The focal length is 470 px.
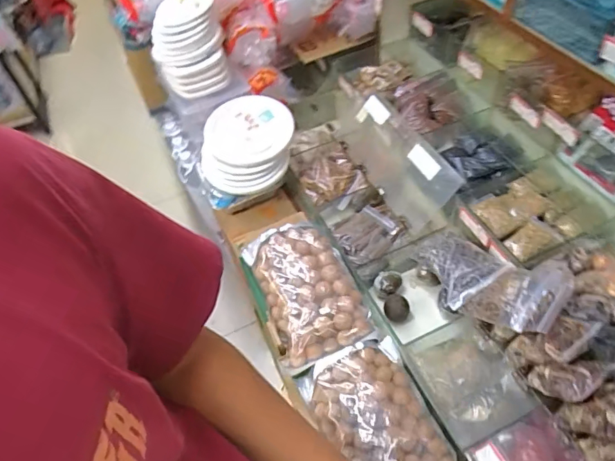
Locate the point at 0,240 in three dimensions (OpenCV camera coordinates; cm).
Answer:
(-14.0, 0.5, 22.6)

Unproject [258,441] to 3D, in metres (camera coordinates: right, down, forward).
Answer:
(-0.047, 0.205, 0.464)

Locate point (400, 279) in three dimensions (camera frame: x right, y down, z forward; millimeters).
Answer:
(208, 110, 1041)

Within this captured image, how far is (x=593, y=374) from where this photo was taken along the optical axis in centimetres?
68.5

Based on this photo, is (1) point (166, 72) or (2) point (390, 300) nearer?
(2) point (390, 300)

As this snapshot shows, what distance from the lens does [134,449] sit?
0.825 feet

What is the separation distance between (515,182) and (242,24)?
772mm

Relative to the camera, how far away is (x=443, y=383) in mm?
846

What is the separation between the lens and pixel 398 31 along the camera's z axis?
1.260m

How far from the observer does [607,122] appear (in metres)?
0.873

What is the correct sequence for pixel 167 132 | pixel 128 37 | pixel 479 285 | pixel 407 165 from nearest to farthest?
pixel 479 285
pixel 407 165
pixel 128 37
pixel 167 132

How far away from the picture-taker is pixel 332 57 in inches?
50.94

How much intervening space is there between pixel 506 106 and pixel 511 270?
40.8 cm

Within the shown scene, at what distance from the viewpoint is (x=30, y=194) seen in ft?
0.822

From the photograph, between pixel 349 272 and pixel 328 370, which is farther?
pixel 349 272

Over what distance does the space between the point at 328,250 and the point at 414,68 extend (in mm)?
625

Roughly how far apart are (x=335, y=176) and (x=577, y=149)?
1.759 ft

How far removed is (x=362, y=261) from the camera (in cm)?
105.7

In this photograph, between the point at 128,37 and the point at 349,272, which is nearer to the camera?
the point at 349,272

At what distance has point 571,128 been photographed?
35.56 inches

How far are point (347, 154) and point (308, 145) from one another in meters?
0.165

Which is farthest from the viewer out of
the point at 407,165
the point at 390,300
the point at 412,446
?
the point at 407,165

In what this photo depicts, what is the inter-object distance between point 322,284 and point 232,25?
29.21 inches
